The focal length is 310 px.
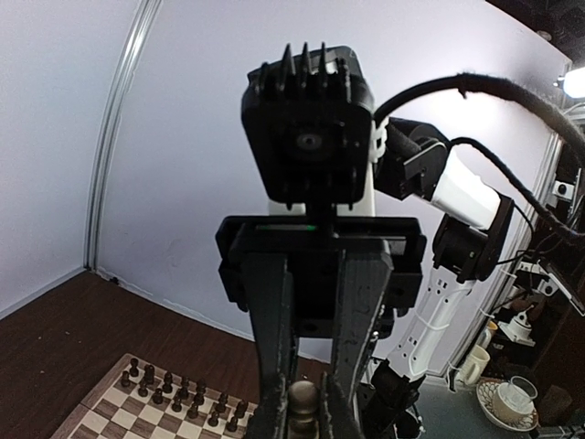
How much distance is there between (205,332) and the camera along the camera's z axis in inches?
24.85

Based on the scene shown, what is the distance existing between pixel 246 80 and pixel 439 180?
49.8 centimetres

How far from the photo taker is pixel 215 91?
606 millimetres

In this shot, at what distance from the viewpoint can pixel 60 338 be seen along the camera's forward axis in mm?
424

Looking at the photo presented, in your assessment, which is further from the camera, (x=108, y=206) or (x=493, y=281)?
(x=108, y=206)

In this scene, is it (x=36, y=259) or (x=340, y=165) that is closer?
(x=340, y=165)

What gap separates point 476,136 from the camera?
0.579 metres

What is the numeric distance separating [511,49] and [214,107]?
27.66 inches

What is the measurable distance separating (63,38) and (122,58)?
199mm

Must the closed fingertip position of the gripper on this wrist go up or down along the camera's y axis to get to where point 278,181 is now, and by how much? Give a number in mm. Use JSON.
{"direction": "up", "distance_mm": 69}

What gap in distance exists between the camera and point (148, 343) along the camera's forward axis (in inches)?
20.71

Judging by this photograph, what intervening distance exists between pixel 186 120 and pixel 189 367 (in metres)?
0.515

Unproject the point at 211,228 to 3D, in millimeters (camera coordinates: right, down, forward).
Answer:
(-200, -1, 672)

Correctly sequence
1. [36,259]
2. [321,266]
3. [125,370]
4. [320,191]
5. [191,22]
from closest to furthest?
[320,191], [321,266], [125,370], [36,259], [191,22]

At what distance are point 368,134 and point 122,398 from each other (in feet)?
1.590

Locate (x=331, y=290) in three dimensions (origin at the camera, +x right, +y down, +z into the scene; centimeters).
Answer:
(1.4, 2.9, 14.2)

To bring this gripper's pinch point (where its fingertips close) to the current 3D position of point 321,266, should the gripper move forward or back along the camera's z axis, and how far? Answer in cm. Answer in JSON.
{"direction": "forward", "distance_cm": 4.0}

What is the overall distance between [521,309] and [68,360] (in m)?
1.489

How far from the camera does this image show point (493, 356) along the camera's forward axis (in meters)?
1.032

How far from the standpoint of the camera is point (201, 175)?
648mm

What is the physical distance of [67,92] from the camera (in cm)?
45.9

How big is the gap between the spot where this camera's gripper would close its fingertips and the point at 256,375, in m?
0.527

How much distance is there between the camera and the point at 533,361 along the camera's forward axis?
2087 millimetres

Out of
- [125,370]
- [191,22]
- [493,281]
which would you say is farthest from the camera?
[493,281]

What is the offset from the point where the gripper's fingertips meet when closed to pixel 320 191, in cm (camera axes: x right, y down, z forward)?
(0.6, -6.6, 1.6)

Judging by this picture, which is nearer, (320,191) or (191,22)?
(320,191)

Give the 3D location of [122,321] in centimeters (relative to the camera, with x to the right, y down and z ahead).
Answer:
(-37.2, 19.4, 55.1)
